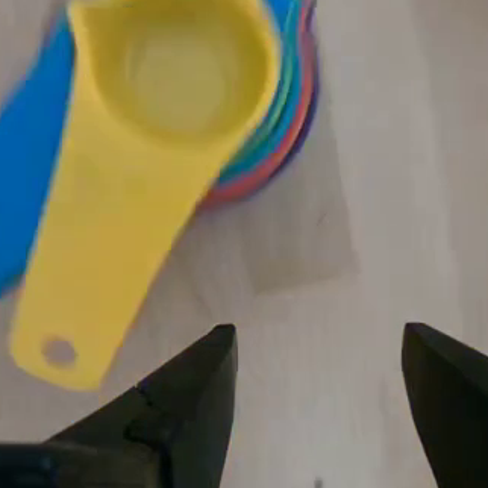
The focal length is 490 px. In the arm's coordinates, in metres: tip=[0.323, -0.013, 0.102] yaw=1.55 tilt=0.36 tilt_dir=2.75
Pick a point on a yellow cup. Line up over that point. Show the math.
Yellow cup: pixel (170, 75)
Where the gripper would land: (261, 293)
Offset right in the picture ~ -0.034 m
Offset up in the picture ~ 0.069 m
Picture right, in the arm's axes = (cos(yaw), sin(yaw)) = (cos(1.55), sin(1.55)) = (0.021, 1.000)
Picture up, in the arm's axes = (-sin(yaw), cos(yaw)) = (-1.000, 0.021)
Move = offset right * picture right + offset up * picture up = -0.034 * (0.021, 1.000) + 0.069 * (-1.000, 0.021) = (-0.070, -0.033) m
Goal = tip + move = (0.323, -0.013) + (-0.070, -0.033) = (0.253, -0.046) m
Length of the move = sqrt((-0.070)**2 + (-0.033)**2) = 0.077 m
Lined up already (within 0.02 m)? 0.077 >= 0.02, so no
